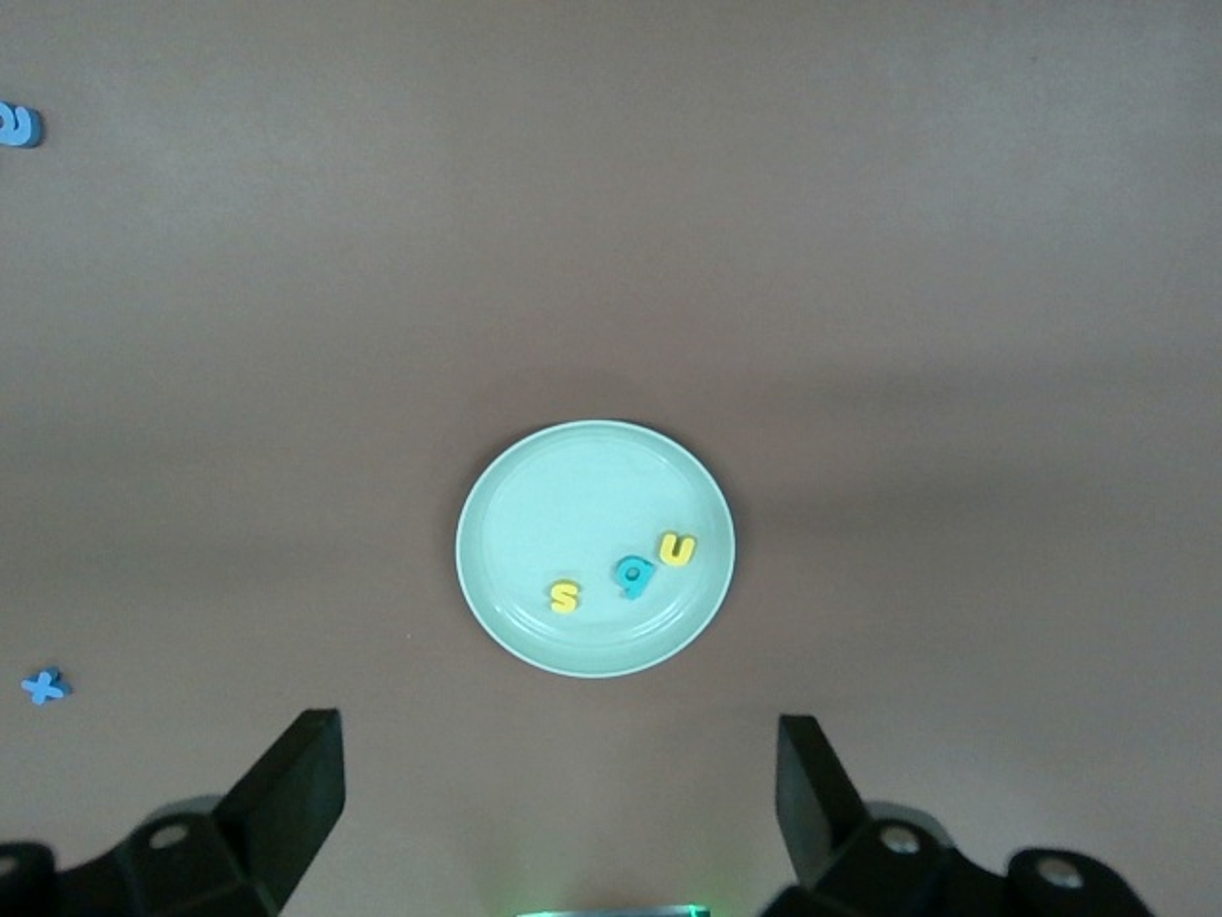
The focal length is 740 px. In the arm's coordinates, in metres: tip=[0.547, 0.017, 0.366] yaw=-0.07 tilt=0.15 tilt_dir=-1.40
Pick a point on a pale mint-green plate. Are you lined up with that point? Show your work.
Pale mint-green plate: at (579, 497)
Where the gripper would land: (575, 410)
Error right in the picture ~ 0.001 m
Error up in the picture ~ -0.064 m
Picture right, in the arm's axes = (cos(yaw), sin(yaw)) = (cos(-0.07), sin(-0.07)) = (0.998, -0.070)
Picture up, in the arm's axes = (-sin(yaw), cos(yaw)) = (0.070, 0.998)
Move = error right * picture right + error up * picture up = 0.001 * (0.998, -0.070) + (-0.064) * (0.070, 0.998) = (-0.003, -0.064) m
New position = tip + move = (0.547, 0.017) + (-0.003, -0.064) = (0.544, -0.047) m
Length of the move = sqrt((-0.003)**2 + (-0.064)**2) = 0.064 m
Lined up (within 0.02 m)? 0.064 >= 0.02, so no
